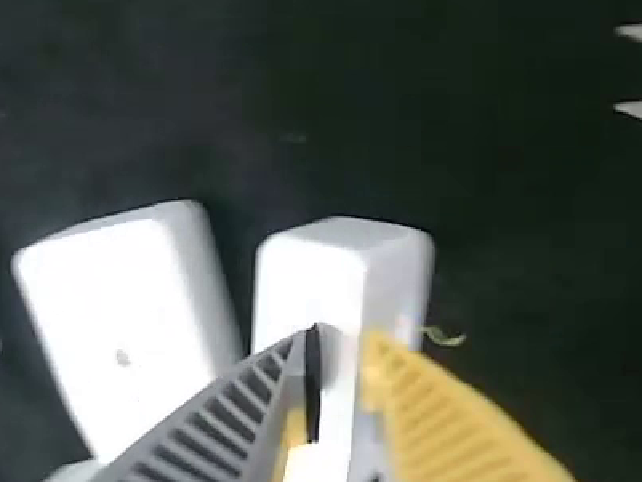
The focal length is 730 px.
<question>For the surface at column 450, row 452 and the surface at column 607, row 420, which is farther from the camera?</question>
<answer>The surface at column 607, row 420.</answer>
<question>Work out how far the surface at column 314, row 108 is from the camera's viewpoint. A rough figure will do.</question>
<answer>5 inches.</answer>
<question>Measure the straight-line distance from the surface at column 450, row 452 to the surface at column 21, row 16. A rough figure will do.</question>
<answer>4 inches.</answer>
<question>Where along the depth axis is the surface at column 588, row 407, counting from the camera? A rough figure will do.</question>
<answer>5 inches.</answer>
<question>The surface at column 111, row 55 — depth? A rough figure will do.</question>
<answer>5 inches.</answer>
<question>Need depth of the surface at column 21, row 16 from the camera. A rough figure will do.</question>
<answer>5 inches.</answer>
